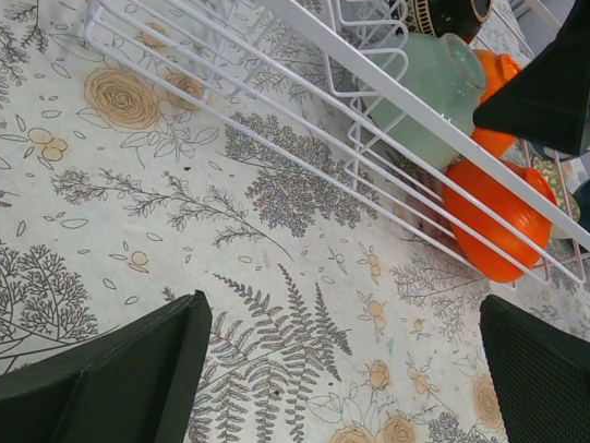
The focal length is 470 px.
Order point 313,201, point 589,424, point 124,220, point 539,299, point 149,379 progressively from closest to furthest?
point 589,424, point 149,379, point 124,220, point 313,201, point 539,299

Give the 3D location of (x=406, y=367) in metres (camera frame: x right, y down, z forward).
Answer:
(0.076, 0.099, 0.308)

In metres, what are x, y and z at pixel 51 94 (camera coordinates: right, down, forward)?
(-0.118, -0.062, 0.247)

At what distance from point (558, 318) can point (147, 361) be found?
48.2 centimetres

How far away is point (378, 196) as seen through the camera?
0.368m

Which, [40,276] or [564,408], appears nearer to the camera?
[564,408]

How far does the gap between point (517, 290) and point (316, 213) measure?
0.247m

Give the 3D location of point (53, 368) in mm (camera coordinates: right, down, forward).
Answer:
(-45, 28, 92)

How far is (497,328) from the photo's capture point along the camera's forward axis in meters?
0.123

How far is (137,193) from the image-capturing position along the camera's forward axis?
0.250m

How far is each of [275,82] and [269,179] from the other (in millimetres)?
86

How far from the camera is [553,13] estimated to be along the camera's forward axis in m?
0.814

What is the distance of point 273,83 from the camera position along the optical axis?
0.348 meters

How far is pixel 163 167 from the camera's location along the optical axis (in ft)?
0.870

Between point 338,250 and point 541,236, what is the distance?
16.7 cm

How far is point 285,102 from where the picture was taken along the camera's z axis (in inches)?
13.67

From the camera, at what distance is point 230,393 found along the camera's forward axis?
0.232 m

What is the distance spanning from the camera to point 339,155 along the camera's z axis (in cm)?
36.0

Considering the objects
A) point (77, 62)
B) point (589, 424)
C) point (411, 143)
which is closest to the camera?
point (589, 424)

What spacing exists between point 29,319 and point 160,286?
0.056 meters

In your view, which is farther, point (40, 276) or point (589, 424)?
point (40, 276)

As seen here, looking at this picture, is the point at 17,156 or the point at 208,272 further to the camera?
the point at 208,272

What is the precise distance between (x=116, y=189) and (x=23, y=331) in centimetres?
7.9
